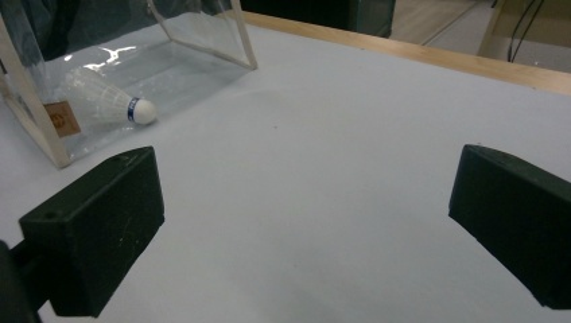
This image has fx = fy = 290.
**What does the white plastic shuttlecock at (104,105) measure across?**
It's about 40 mm across.

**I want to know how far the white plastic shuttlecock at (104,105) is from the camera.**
Close to 288 mm.

